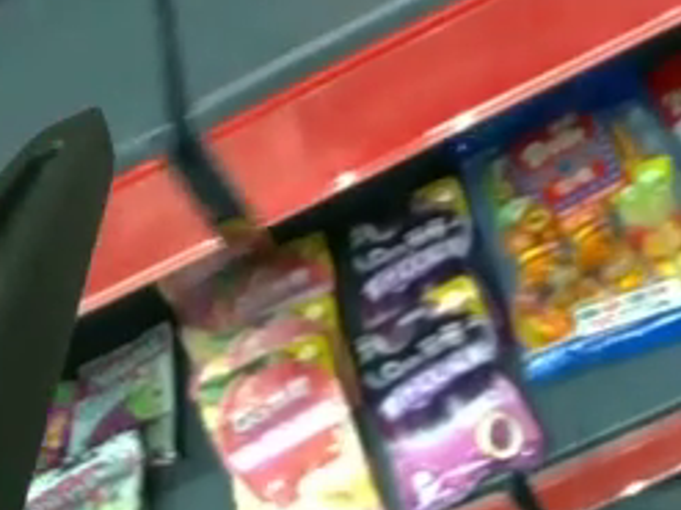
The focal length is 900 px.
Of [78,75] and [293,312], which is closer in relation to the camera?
[78,75]

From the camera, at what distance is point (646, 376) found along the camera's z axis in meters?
0.609

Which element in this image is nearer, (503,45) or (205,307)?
(503,45)

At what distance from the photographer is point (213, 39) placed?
328mm

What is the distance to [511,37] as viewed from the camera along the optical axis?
0.285 m

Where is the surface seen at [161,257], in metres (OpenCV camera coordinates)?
(-0.062, 0.001, 0.328)

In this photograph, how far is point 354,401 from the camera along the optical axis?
2.268 ft

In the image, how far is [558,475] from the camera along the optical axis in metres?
0.617

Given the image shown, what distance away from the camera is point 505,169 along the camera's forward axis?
2.287 ft

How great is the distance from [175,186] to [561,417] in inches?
15.55

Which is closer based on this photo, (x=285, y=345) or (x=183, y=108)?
(x=183, y=108)

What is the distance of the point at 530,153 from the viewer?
693 mm

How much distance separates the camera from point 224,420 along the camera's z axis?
27.88 inches

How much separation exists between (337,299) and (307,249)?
0.184 feet

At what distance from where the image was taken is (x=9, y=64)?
385mm

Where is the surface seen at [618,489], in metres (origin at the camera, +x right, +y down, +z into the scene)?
(0.192, 0.160, 0.623)

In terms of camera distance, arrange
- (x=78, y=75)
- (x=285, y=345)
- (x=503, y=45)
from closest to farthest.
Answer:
(x=503, y=45) → (x=78, y=75) → (x=285, y=345)

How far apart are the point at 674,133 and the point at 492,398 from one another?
0.244m

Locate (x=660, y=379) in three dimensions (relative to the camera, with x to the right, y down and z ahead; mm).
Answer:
(216, 84, 605)

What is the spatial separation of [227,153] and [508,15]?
10.4 cm

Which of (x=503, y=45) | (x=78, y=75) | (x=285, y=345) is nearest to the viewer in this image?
(x=503, y=45)

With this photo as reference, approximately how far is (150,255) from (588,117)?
1.504 ft

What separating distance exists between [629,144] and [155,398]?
437 mm
